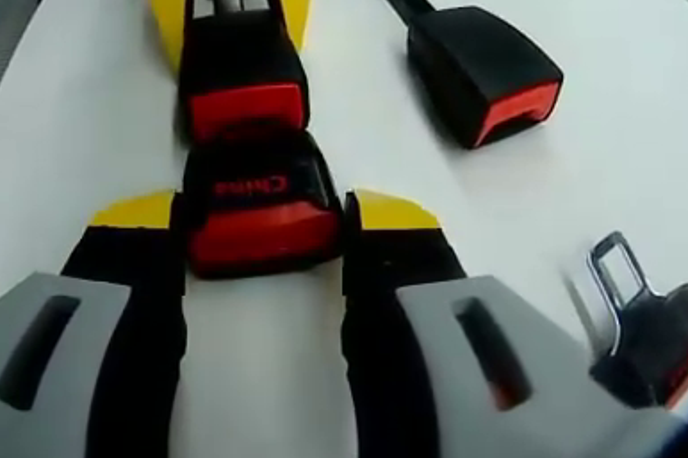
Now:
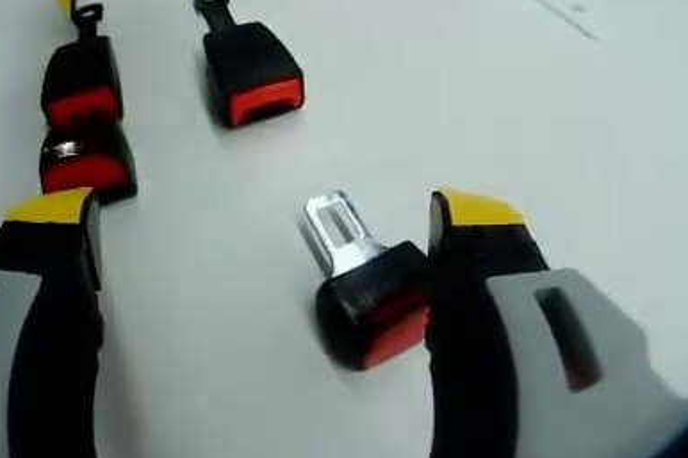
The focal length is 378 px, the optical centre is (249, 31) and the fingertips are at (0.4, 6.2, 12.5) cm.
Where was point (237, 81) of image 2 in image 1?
[495, 85]
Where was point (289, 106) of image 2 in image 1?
[532, 119]
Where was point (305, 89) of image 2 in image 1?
[556, 98]
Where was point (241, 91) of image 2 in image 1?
[500, 99]
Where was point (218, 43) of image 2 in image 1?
[439, 33]
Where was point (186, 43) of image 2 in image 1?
[372, 30]
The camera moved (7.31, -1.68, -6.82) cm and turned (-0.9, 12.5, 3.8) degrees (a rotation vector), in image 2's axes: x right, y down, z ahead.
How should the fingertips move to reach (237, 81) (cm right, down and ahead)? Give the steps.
Same point in image 1: (495, 85)
Lens distortion: too large to triangulate
Depth ~ 21.2 cm
Right of the camera = (x - centre x) * depth / focal length = (237 - 249) * 21.2 / 378 = -0.7 cm
Down from the camera = (y - centre y) * depth / focal length = (81 - 31) * 21.2 / 378 = 2.8 cm
Offset = (right, down, depth) - fingertips = (-0.7, 2.8, 21.2) - (0.4, 6.2, 12.5) = (-1.1, -3.4, 8.7) cm
Between the fingers? no
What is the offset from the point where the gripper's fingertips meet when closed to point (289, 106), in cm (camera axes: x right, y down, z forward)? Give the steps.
Same point in image 1: (532, 119)
Lens distortion: too large to triangulate
Depth ~ 22.4 cm
Right of the camera = (x - centre x) * depth / focal length = (289 - 249) * 22.4 / 378 = 2.4 cm
Down from the camera = (y - centre y) * depth / focal length = (106 - 31) * 22.4 / 378 = 4.4 cm
Offset = (right, down, depth) - fingertips = (2.4, 4.4, 22.4) - (0.4, 6.2, 12.5) = (2.0, -1.8, 9.9) cm
Between the fingers? no
